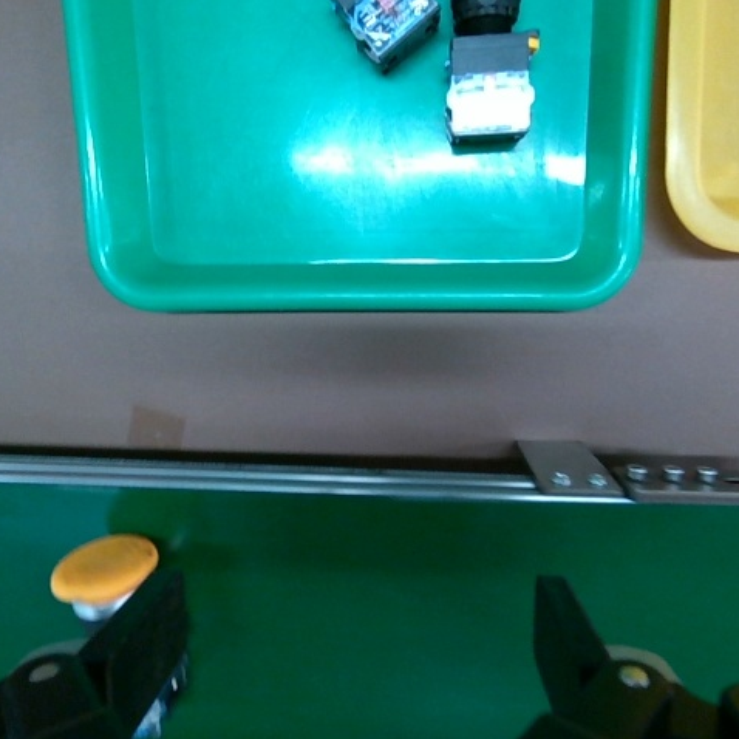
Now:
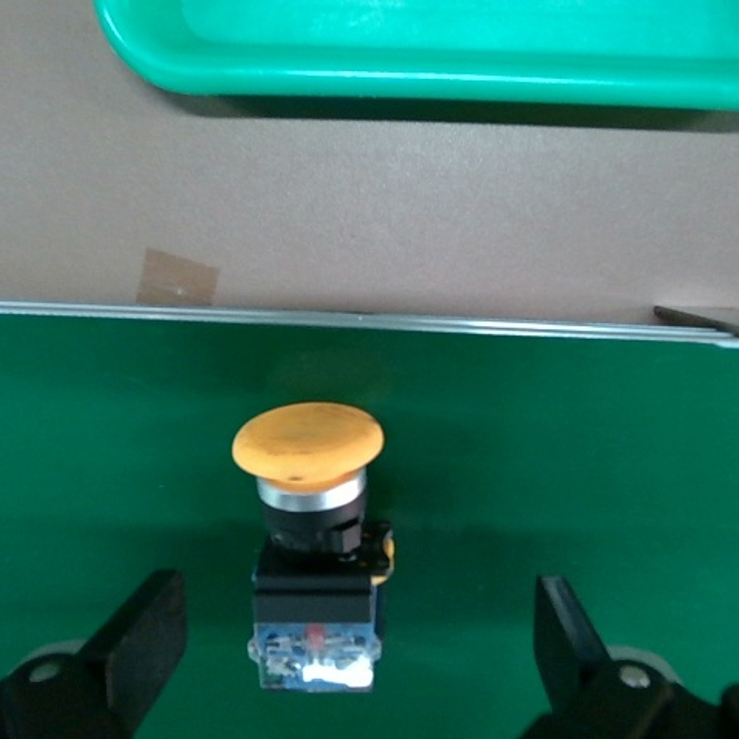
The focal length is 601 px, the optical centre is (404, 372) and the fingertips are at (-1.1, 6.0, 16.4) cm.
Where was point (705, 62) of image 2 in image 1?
[534, 267]
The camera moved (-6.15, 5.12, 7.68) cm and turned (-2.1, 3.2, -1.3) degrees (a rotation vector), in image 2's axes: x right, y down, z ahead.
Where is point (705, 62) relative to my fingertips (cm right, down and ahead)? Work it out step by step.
In image 1: (534, 267)
Lens distortion: small
Without the rotation = (534, 267) rotated by (2.1, -3.2, 1.3) degrees = (503, 248)
Parallax in x = 503 - 705 = -202 px
Pixels from centre = 503 - 404 = 99 px
Depth = (focal length · move right - pixels from centre · move ahead) / parallax = (601 · (-6.15) - 99 · 7.68) / (-202) = (-3696.15 - 760.32) / (-202) = -4456.47 / (-202) = 22.1 cm
Right of the camera ≈ 11.2 cm
Down from the camera ≈ -11.6 cm
Offset = (right, down, depth) - fingertips = (11.2, -11.6, 22.1) - (-1.1, 6.0, 16.4) = (12.3, -17.6, 5.7) cm
Between the fingers? no
